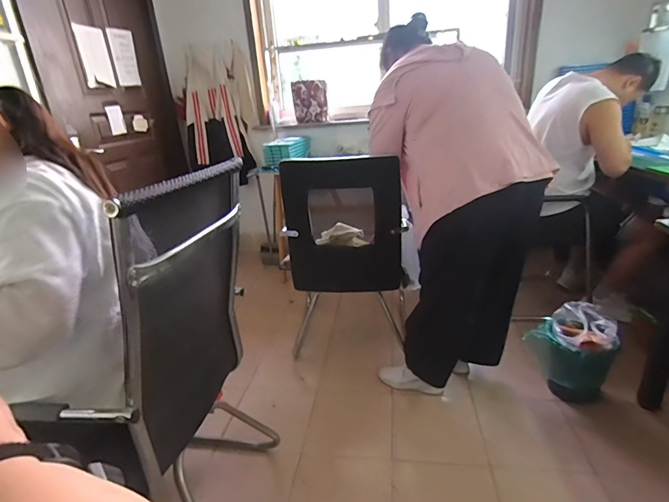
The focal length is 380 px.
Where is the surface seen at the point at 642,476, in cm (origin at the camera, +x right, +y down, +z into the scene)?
(88.8, 65.1, 110.7)

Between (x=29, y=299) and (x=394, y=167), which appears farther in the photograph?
(x=394, y=167)

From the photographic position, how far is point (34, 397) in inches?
28.63

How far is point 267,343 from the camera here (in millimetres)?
1661

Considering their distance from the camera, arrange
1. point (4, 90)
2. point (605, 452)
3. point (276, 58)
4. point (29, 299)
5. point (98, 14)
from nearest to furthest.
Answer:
point (29, 299) < point (4, 90) < point (605, 452) < point (98, 14) < point (276, 58)

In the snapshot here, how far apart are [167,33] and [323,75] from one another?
3.106ft

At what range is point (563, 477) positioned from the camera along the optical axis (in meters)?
1.125

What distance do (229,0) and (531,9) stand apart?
5.140 ft

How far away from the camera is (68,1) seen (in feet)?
5.674

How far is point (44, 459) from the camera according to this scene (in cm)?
27.8

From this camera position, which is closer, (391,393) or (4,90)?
(4,90)

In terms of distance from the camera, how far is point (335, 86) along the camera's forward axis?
230.4cm

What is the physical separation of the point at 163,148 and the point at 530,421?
2361mm

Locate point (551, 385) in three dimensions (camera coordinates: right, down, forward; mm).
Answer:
(856, 532, 1516)

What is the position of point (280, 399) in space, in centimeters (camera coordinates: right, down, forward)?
(-21.5, 59.3, 153.4)

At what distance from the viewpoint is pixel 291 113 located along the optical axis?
8.417 feet

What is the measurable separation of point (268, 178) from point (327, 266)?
0.950m

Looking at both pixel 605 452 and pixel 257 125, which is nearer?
pixel 605 452

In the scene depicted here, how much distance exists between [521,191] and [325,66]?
132.9 cm

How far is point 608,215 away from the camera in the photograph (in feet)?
4.864

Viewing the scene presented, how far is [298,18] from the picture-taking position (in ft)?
6.854

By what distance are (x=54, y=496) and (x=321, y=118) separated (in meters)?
2.456

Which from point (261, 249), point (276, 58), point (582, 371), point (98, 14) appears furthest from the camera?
point (261, 249)
